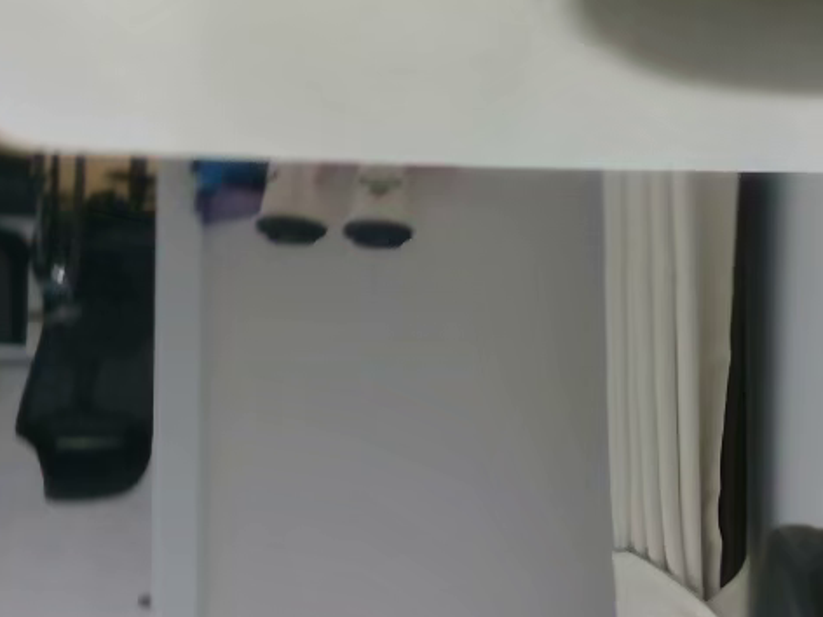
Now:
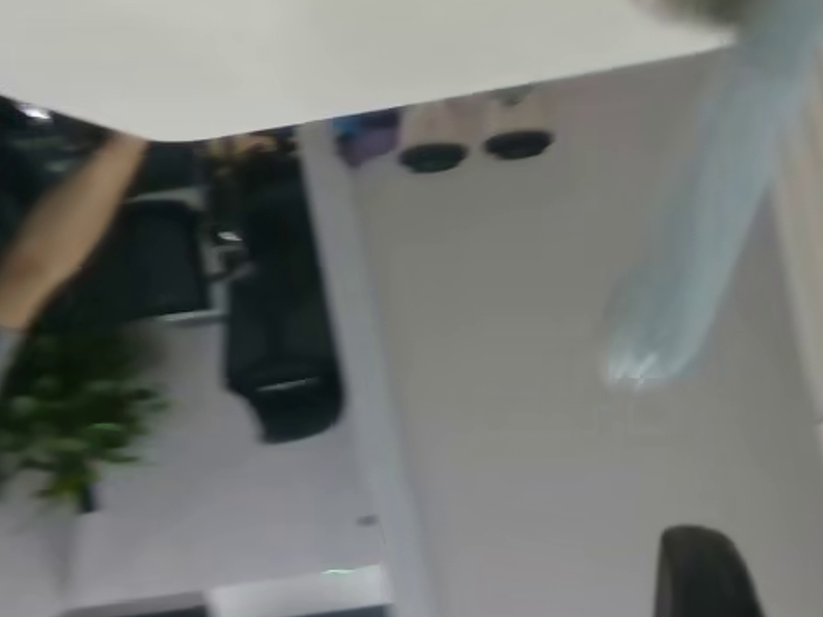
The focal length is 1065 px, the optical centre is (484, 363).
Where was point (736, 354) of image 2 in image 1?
[548, 477]
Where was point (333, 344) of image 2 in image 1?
[148, 407]
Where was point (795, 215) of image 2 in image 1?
[623, 351]
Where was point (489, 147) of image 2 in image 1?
[348, 231]
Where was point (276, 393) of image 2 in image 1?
[72, 449]
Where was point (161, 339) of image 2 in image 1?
out of view
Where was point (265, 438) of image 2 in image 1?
[48, 496]
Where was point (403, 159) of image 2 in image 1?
[261, 226]
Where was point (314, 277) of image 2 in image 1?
[142, 336]
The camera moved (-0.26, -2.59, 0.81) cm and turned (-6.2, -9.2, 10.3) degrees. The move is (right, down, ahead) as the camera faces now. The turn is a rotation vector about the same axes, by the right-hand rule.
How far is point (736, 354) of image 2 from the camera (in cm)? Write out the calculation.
Same point in image 1: (548, 477)
Lens distortion: small
With the camera's turn undone = (548, 477) rotated by (6.2, 9.2, -10.3) degrees = (731, 334)
Disparity in y = 334 - 354 = -20 px
Pixels from centre = 334 - 363 = -29 px
Depth = (focal length * move down - pixels from centre * move ahead) / disparity = (1065 * (-2.59) - (-29) * 0.81) / (-20) = (-2758.35 - (-23.49)) / (-20) = -2734.86 / (-20) = 136.7 cm
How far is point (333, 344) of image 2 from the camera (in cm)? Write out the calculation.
Same point in image 1: (148, 407)
Lens distortion: small
With the camera's turn undone = (148, 407) rotated by (6.2, 9.2, -10.3) degrees = (331, 335)
Disparity in y = 335 - 344 = -9 px, too small to triangulate
Estimated depth: about 296.6 cm
